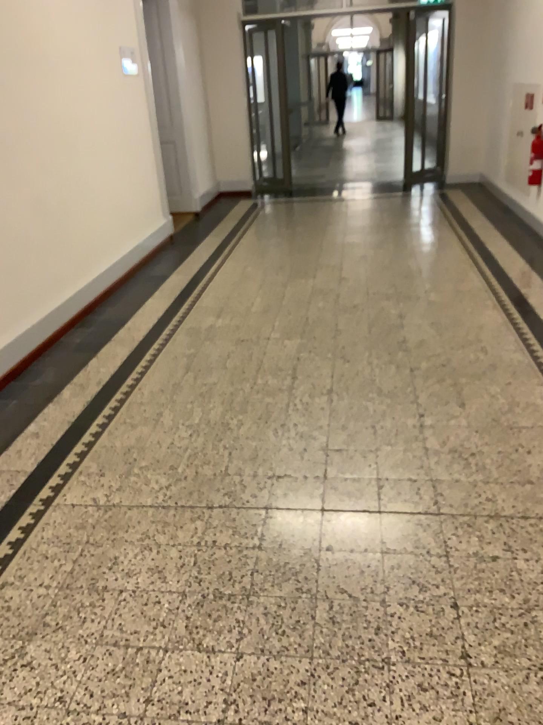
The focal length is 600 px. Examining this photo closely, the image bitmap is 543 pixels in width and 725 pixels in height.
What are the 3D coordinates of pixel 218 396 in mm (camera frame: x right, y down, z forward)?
(-274, 180, 3016)

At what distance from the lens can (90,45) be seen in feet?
14.7

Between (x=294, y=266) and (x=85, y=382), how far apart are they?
2250mm

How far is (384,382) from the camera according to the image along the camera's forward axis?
3.05 m

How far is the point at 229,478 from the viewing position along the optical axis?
2.38 meters

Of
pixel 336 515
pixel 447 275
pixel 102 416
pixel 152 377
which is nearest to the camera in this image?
pixel 336 515

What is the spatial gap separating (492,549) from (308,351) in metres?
1.73

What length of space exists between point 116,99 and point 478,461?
4.14 m

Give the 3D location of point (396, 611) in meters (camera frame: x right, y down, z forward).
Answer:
(0.35, 0.72, 1.73)

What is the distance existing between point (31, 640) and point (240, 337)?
7.39 feet

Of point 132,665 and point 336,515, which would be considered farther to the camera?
point 336,515

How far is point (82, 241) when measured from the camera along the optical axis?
13.9 ft

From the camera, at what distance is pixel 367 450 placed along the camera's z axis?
2496mm

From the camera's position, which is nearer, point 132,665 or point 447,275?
point 132,665

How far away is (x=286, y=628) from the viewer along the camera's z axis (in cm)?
171

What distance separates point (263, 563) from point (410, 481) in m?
0.68

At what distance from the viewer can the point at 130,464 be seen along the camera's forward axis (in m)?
2.52

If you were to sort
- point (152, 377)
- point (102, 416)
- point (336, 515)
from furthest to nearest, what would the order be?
point (152, 377), point (102, 416), point (336, 515)

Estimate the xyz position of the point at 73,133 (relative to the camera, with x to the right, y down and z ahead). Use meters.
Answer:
(-1.36, -1.55, 4.13)

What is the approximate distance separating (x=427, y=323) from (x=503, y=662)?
2.42 metres

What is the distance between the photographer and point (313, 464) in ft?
7.95

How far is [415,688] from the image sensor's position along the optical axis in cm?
152

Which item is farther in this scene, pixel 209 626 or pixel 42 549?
pixel 42 549
